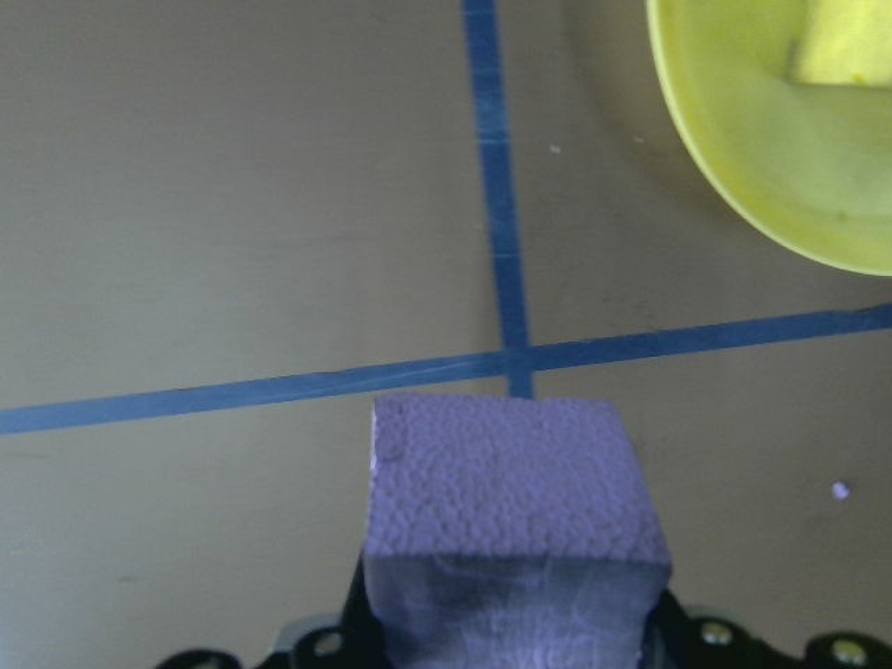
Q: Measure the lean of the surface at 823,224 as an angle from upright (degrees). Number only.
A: 66
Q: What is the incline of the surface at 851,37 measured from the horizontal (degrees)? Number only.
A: 2
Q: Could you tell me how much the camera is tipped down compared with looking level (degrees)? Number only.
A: 68
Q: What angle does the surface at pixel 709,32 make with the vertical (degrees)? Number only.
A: 88
